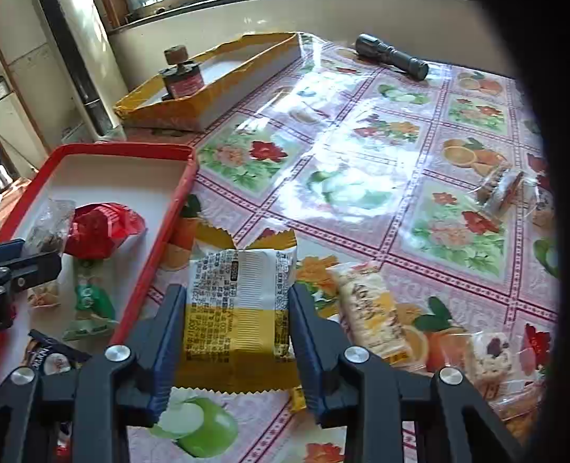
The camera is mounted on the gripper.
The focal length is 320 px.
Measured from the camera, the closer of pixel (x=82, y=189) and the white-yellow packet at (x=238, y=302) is the white-yellow packet at (x=238, y=302).
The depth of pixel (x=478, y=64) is 92.0 cm.
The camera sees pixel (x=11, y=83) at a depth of 125.4 cm.
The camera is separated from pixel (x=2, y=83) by 121.3 cm.
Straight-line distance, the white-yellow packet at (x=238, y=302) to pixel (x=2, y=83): 214.9 cm.
